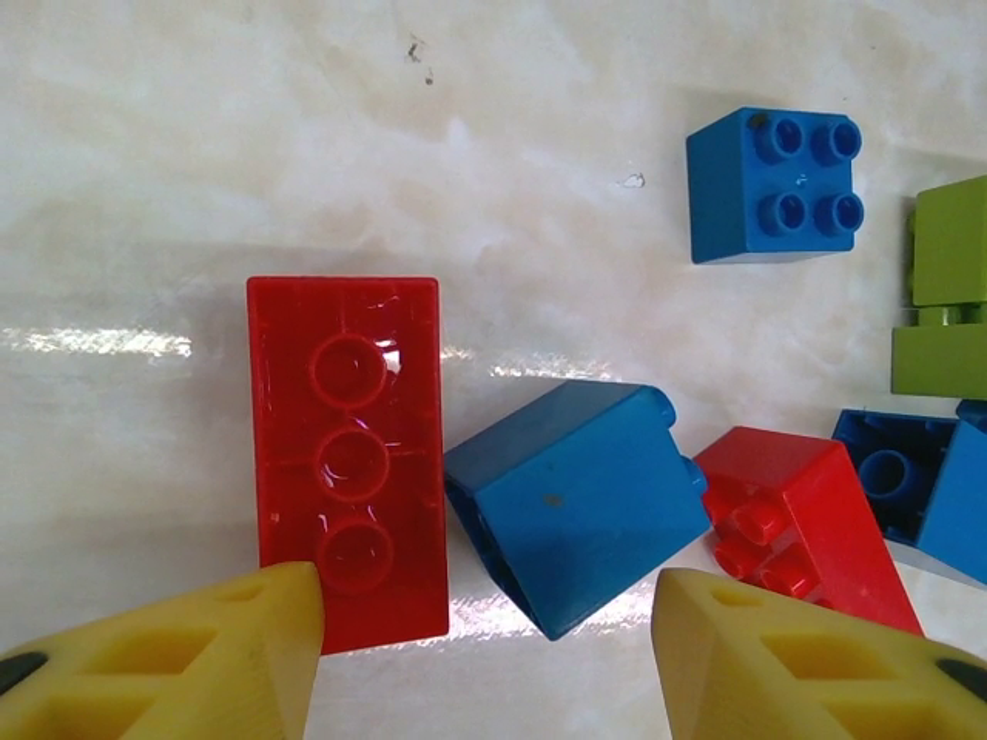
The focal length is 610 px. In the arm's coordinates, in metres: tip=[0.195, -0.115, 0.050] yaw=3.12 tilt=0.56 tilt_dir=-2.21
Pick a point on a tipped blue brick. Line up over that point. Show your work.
Tipped blue brick: at (572, 500)
Going straight down, the gripper lands at: (456, 564)
Error right in the picture ≈ 0.018 m
Error up in the picture ≈ 0.012 m
Picture right, in the arm's axes = (cos(yaw), sin(yaw)) = (cos(3.12), sin(3.12)) = (-1.000, 0.022)
Picture up, in the arm's axes = (-sin(yaw), cos(yaw)) = (-0.022, -1.000)
Move = error right × picture right + error up × picture up = 0.018 × (-1.000, 0.022) + 0.012 × (-0.022, -1.000) = (-0.018, -0.012) m
Target = tip + move = (0.195, -0.115) + (-0.018, -0.012) = (0.177, -0.127) m
Length of the move = √((-0.018)² + (-0.012)²) = 0.022 m
Lined up to begin with (within 0.02 m)? 0.022 ≥ 0.02, so no
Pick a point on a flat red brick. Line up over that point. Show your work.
Flat red brick: at (350, 455)
Going straight down, the gripper lands at: (456, 564)
Error right in the picture ≈ -0.019 m
Error up in the picture ≈ 0.021 m
Picture right, in the arm's axes = (cos(yaw), sin(yaw)) = (cos(3.12), sin(3.12)) = (-1.000, 0.022)
Picture up, in the arm's axes = (-sin(yaw), cos(yaw)) = (-0.022, -1.000)
Move = error right × picture right + error up × picture up = -0.019 × (-1.000, 0.022) + 0.021 × (-0.022, -1.000) = (0.019, -0.021) m
Target = tip + move = (0.195, -0.115) + (0.019, -0.021) = (0.214, -0.136) m
Length of the move = √(0.019² + (-0.021)²) = 0.028 m
Lined up to begin with (within 0.02 m)? 0.028 ≥ 0.02, so no
